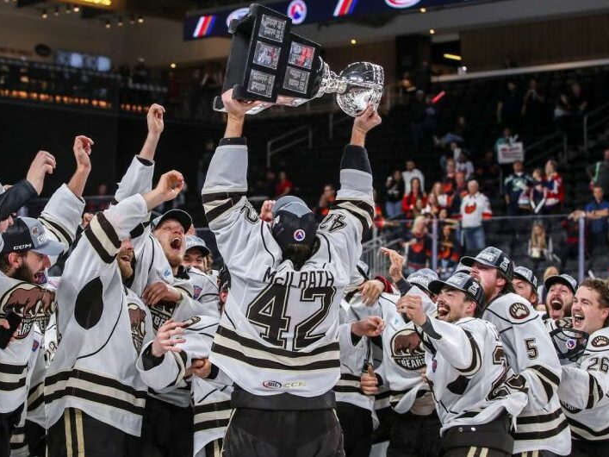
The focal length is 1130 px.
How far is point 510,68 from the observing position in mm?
27662

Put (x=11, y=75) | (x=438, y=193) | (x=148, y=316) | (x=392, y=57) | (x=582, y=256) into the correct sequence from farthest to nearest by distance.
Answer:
(x=392, y=57) → (x=11, y=75) → (x=438, y=193) → (x=582, y=256) → (x=148, y=316)

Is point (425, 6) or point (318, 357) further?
point (425, 6)

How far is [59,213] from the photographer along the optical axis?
681 cm

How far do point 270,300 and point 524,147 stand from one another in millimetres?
18825

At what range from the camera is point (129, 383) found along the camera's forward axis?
6358 millimetres

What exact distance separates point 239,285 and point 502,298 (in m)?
2.04

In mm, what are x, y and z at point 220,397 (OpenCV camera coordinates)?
(-502, 1006, 6738)

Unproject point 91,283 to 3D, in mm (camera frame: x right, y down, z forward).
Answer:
(-1151, 296, 6132)

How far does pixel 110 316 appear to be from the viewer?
6.27m

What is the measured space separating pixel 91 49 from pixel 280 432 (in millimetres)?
28902

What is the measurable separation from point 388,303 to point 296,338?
2.79 m

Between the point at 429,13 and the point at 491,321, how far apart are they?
22.7 metres

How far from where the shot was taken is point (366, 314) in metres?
7.99

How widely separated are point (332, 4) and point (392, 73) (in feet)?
24.1

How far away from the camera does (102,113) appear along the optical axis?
84.8ft

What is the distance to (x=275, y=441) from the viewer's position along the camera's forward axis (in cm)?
534

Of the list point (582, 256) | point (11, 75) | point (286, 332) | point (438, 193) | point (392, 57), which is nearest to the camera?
point (286, 332)

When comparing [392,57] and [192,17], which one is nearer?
[192,17]

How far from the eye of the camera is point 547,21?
92.2 ft

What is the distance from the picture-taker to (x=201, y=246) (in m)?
8.35

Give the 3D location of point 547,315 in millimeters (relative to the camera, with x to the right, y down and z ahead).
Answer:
(1766, 630, 8244)

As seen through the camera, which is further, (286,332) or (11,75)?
(11,75)
